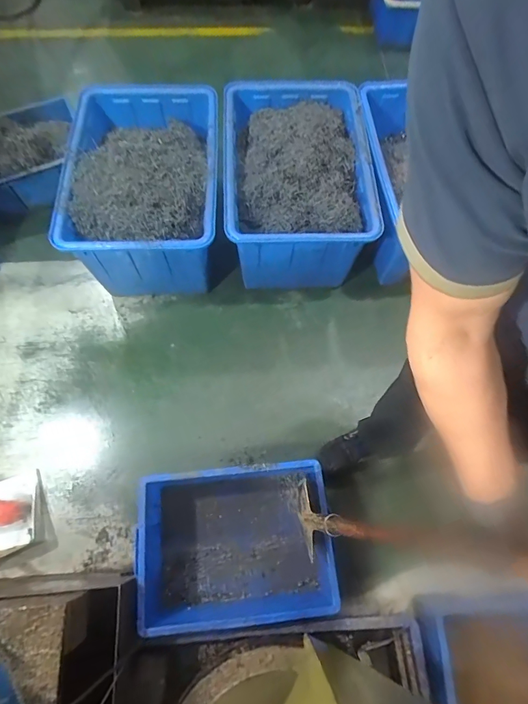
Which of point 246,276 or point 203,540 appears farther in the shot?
point 246,276

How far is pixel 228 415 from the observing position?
125.4cm

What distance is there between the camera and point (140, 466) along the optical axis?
118.1cm

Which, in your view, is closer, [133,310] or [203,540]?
[203,540]

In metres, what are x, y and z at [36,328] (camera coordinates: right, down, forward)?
(-0.788, -0.080, 1.343)

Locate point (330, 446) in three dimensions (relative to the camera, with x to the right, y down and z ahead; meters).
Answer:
(0.203, 0.289, 1.190)

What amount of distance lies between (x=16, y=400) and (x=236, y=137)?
3.628 ft

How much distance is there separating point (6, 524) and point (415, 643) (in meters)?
1.12

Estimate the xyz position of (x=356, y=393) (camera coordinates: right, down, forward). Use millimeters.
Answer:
(305, 137, 1286)

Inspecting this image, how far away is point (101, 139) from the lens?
52.18 inches

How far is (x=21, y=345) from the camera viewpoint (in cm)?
131.2

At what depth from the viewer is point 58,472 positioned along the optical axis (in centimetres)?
118.5

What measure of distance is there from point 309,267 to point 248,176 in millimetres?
345

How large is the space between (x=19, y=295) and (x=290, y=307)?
3.184 feet

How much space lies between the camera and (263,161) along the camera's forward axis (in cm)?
121.0

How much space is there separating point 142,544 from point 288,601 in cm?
41.3

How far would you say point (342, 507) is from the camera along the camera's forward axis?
1.14 meters

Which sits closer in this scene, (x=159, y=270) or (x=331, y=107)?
(x=159, y=270)

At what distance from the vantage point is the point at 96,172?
1.12 metres

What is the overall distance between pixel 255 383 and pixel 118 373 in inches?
17.99

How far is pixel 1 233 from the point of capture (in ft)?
4.68

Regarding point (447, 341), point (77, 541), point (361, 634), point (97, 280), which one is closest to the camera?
point (447, 341)

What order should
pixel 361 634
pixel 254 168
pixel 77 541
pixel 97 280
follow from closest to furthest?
1. pixel 361 634
2. pixel 77 541
3. pixel 254 168
4. pixel 97 280
